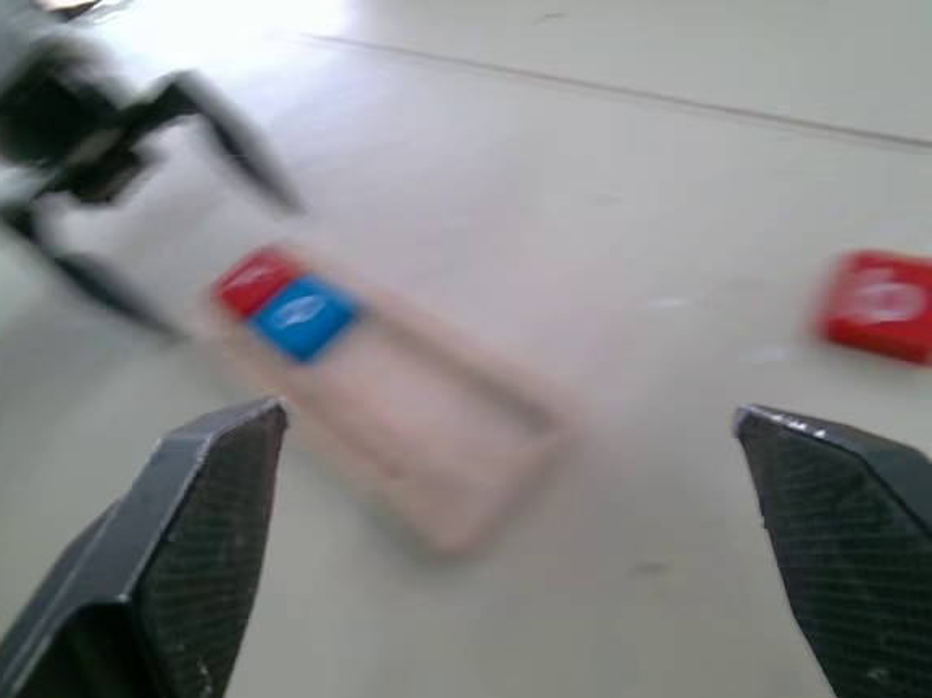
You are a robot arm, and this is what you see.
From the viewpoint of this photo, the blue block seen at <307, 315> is 0.236 meters away.
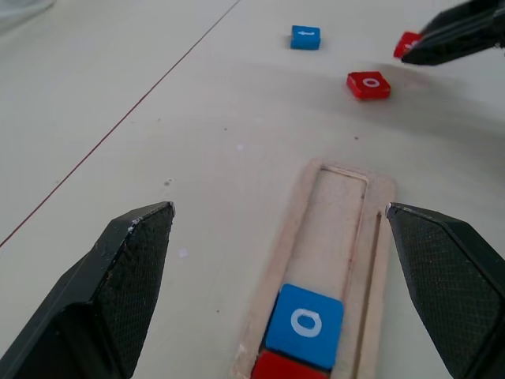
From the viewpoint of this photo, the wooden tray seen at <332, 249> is 0.176 meters away.
